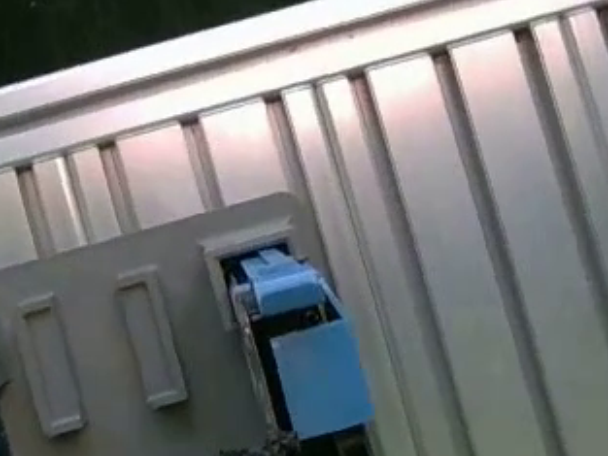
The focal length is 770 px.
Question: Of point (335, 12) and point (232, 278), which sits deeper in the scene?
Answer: point (335, 12)

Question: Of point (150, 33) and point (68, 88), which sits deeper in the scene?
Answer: point (150, 33)

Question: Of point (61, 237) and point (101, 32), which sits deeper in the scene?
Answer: point (101, 32)

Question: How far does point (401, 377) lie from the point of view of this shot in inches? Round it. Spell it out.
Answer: fourteen inches

